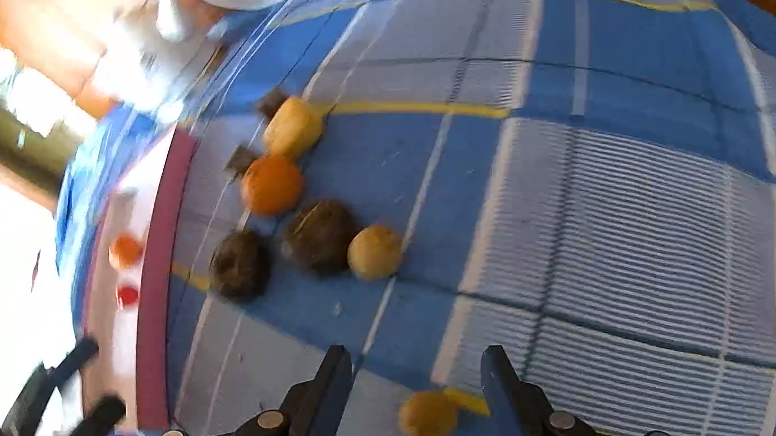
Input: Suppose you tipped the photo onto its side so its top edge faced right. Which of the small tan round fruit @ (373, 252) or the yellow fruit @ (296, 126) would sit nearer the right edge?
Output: the yellow fruit
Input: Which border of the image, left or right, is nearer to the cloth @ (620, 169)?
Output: right
